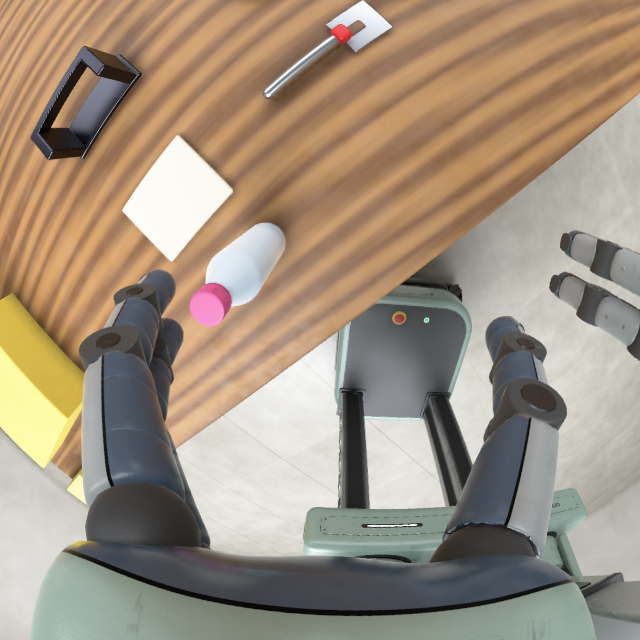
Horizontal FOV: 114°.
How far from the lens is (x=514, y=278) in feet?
4.033

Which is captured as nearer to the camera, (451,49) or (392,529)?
(451,49)

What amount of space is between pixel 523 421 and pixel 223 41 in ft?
1.752

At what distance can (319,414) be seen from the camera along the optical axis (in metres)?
1.624

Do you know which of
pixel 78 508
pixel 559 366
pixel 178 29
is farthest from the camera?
pixel 78 508

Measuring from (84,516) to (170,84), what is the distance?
430.3 centimetres

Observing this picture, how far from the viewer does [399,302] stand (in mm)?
1038

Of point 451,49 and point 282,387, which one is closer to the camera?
point 451,49

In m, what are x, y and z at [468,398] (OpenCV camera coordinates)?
(0.781, 0.413, 1.536)

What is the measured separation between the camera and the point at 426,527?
17.93 inches

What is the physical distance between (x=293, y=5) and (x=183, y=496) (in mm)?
537

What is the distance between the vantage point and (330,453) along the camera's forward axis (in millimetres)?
1766

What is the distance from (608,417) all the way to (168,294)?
8.958 feet

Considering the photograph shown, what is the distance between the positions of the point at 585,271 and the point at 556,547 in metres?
1.315

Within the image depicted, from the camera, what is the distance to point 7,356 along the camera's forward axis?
45.8cm

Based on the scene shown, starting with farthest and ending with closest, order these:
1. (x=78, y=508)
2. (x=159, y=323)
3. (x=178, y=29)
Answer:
(x=78, y=508) → (x=178, y=29) → (x=159, y=323)

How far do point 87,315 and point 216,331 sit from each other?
302 millimetres

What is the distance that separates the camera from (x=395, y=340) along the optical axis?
1103 mm

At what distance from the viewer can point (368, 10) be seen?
0.963ft

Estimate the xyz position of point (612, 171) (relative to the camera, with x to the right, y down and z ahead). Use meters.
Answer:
(1.361, -0.691, 0.939)

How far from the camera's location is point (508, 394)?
76 mm

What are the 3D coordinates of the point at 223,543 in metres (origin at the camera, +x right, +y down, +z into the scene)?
(-0.958, 2.219, 2.561)

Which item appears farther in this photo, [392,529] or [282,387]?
[282,387]
